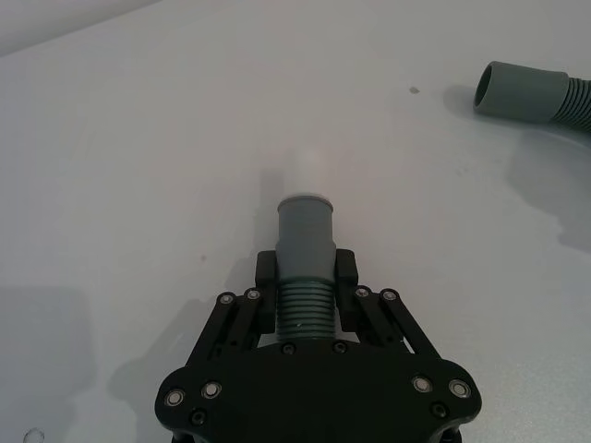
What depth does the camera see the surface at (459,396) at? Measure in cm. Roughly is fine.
9 centimetres
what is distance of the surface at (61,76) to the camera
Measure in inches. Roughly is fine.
8 inches
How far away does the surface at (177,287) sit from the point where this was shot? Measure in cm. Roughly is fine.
16 centimetres
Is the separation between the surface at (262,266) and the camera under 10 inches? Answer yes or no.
yes
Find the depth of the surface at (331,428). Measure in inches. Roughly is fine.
3 inches
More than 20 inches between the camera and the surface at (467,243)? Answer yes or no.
no
